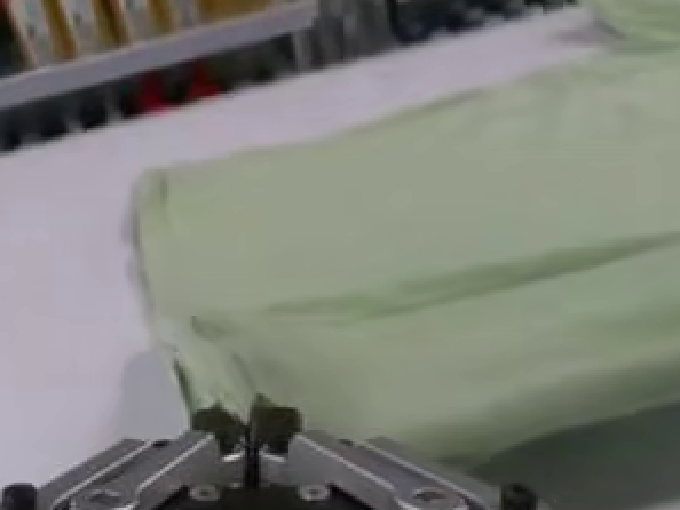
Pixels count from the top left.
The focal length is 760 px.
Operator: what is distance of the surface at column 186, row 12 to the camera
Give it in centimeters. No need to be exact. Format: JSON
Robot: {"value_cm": 107}
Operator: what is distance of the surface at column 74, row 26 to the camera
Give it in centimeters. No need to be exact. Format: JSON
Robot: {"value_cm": 103}
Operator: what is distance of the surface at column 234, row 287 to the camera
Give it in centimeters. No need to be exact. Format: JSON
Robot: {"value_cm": 35}
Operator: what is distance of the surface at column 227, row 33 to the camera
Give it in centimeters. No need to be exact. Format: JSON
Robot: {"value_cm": 108}
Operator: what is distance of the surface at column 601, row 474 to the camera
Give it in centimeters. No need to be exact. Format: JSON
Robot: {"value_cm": 26}
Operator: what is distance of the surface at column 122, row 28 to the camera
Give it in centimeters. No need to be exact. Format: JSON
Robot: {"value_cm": 106}
